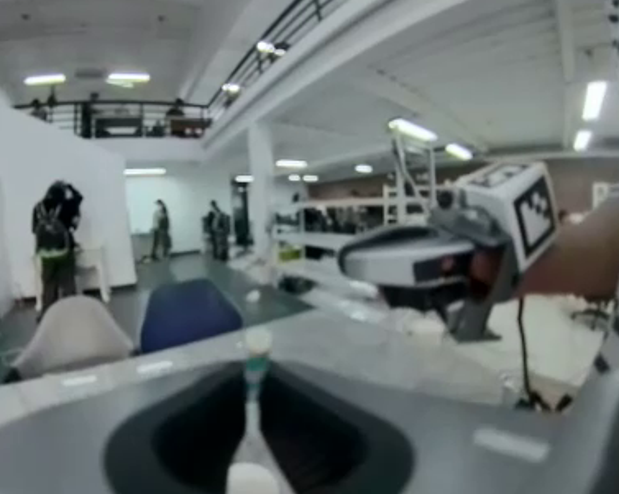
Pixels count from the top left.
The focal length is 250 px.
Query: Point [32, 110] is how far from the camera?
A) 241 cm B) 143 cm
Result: A
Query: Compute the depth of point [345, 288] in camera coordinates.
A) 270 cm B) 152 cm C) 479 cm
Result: A
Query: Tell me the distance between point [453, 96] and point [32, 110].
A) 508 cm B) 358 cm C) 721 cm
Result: C
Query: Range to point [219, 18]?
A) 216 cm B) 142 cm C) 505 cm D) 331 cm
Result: D
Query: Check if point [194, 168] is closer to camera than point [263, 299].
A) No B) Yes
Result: A
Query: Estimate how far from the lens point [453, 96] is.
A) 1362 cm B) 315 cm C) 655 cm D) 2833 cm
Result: B
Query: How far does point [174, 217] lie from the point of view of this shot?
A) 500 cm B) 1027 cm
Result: A
